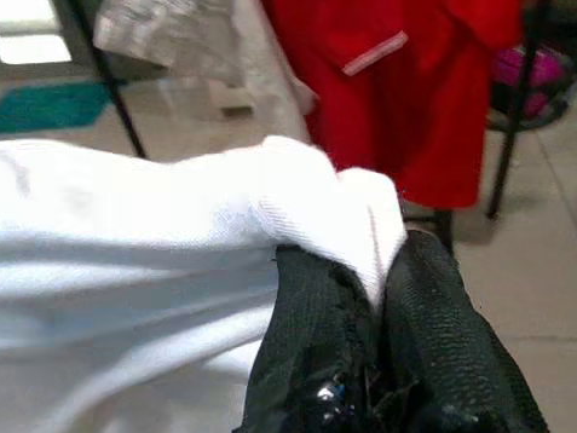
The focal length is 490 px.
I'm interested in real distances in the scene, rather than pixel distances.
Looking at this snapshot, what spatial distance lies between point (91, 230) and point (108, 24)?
74.5 cm

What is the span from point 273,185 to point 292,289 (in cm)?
1.9

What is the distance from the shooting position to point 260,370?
2.56 inches

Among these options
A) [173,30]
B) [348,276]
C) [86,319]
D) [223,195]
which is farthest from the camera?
[173,30]

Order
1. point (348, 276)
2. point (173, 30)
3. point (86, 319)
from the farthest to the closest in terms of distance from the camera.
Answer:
point (173, 30)
point (86, 319)
point (348, 276)

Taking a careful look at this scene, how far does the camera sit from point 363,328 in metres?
0.066

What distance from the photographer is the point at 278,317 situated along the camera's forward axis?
0.227ft

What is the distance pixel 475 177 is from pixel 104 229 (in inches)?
32.97

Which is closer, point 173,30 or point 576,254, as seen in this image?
point 173,30

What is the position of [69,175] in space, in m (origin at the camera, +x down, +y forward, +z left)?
(-0.009, 0.116, 0.050)

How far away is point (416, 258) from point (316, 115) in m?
0.765

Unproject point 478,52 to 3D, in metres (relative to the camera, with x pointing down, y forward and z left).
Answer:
(-0.240, 0.684, -0.278)

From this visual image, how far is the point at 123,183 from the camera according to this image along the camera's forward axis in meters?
0.111

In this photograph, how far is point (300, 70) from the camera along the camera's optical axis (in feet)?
2.546

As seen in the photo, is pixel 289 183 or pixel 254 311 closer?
pixel 289 183

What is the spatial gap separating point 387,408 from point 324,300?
16 mm

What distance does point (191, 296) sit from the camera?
4.50 inches

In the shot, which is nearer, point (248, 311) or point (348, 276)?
point (348, 276)

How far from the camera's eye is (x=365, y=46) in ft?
2.151

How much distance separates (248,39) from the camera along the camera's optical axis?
0.692 meters

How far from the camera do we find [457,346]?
0.199 ft

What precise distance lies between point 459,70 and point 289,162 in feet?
2.349

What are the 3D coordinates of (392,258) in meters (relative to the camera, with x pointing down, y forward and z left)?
(0.007, 0.078, -0.017)
